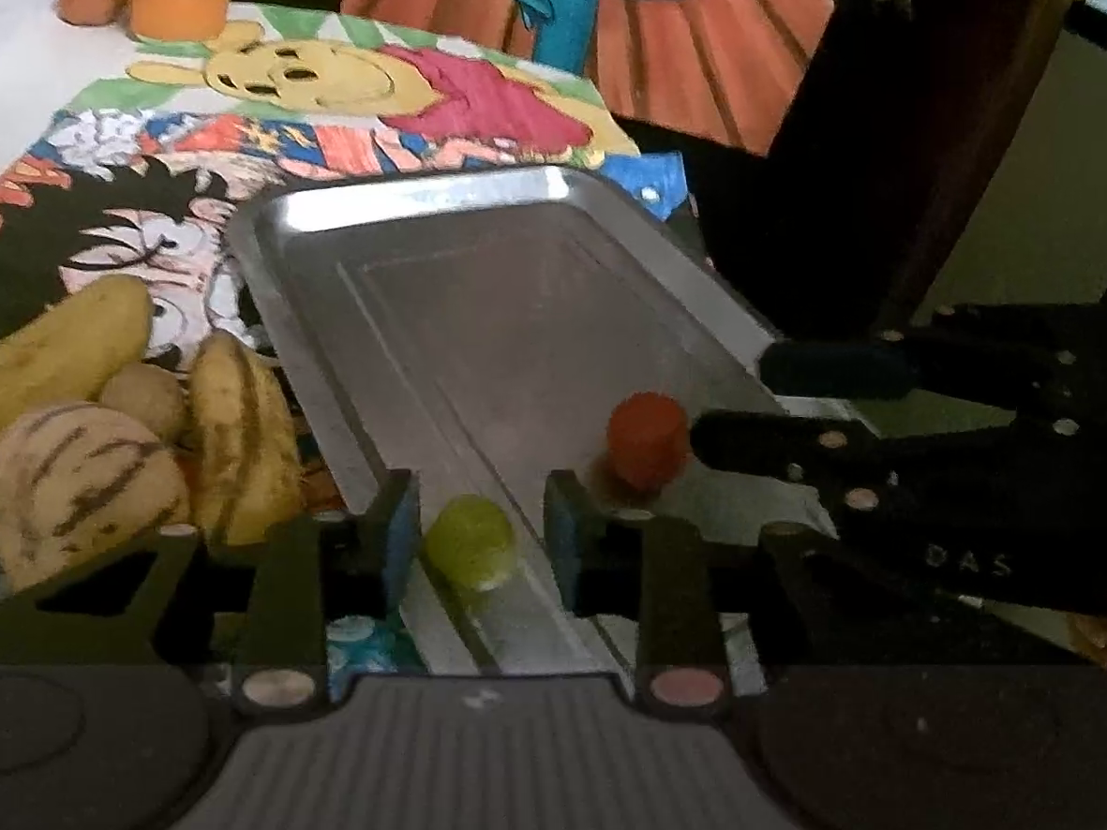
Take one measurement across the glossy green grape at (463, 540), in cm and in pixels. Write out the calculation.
Actual size ≈ 2.6 cm
Opposite edges: (438, 512), (504, 585)
Size in pixels = √((504 − 438)² + (585 − 512)²) = 98 px
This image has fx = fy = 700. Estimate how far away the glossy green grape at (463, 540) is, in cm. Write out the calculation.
Depth = focal length × actual size ÷ size in pixels = 700 × 2.6 ÷ 98 = 18.6 cm
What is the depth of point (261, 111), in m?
0.383
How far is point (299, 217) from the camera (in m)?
0.300
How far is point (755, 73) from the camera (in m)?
0.811
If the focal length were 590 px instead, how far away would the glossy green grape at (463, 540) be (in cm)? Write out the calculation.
Depth = focal length × actual size ÷ size in pixels = 590 × 2.6 ÷ 98 = 15.7 cm
